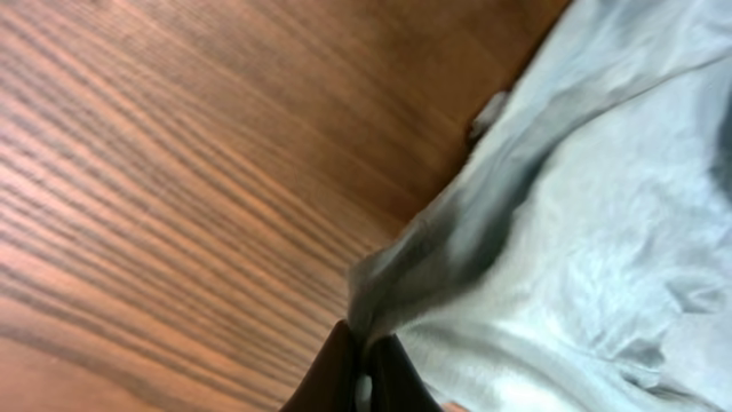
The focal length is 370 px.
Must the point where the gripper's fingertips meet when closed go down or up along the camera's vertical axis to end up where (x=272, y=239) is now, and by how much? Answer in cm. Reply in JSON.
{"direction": "up", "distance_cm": 2.0}

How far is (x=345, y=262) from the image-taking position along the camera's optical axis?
173 mm

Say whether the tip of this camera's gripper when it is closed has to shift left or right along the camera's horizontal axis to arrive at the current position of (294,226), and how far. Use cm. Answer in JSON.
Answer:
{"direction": "left", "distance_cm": 3.0}

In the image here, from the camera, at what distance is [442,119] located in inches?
6.33

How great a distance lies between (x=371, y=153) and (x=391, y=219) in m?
0.033

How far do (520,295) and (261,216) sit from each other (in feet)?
0.444

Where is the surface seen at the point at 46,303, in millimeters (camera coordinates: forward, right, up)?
(142, -124, -37)

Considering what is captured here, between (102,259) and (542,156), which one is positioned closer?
(102,259)

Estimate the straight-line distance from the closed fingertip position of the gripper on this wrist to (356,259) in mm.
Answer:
79

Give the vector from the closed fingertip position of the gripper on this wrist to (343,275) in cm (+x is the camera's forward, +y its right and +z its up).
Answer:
(7.9, -1.0, 0.2)

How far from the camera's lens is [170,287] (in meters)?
0.154

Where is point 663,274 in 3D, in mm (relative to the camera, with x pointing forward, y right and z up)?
(216, 175, -40)

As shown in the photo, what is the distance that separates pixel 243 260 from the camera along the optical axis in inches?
6.23

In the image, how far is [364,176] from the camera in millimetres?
160

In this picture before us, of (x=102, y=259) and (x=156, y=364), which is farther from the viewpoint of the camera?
(x=156, y=364)

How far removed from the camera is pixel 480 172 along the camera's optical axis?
0.170 metres

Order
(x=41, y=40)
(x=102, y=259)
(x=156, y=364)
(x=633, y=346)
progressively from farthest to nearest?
(x=633, y=346) → (x=156, y=364) → (x=102, y=259) → (x=41, y=40)

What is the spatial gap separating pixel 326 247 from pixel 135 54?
0.332ft

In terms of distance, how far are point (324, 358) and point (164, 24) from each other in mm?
118

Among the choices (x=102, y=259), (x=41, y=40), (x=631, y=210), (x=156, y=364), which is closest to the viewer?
(x=41, y=40)

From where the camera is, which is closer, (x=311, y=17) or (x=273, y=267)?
(x=311, y=17)

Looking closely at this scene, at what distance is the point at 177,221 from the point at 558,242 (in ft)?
0.578

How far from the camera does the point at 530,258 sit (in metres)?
0.185

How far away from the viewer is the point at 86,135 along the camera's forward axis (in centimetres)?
12.6

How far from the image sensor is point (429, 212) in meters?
0.173

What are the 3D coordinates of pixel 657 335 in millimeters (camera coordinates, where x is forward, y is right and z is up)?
(235, 186, -83)
